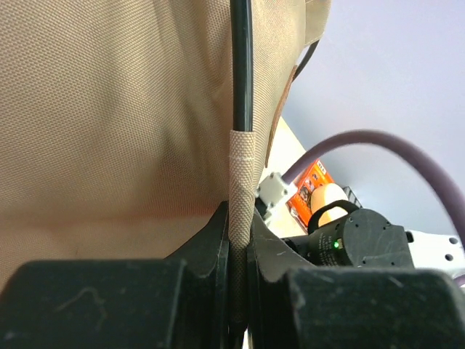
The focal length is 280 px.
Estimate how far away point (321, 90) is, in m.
0.69
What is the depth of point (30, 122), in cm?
11.0
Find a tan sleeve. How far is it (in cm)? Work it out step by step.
Position in the image: (241, 182)
Edges: (240, 322), (243, 132)
Span in pixels = sqrt((243 - 240)^2 + (322 - 132)^2) = 190 px
Real span ≈ 6.9 cm
Depth = focal length * real span / span in pixels = 280 * 6.9 / 190 = 10.2 cm
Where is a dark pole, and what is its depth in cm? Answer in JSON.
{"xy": [241, 65], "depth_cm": 9.6}
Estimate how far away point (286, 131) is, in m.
0.71
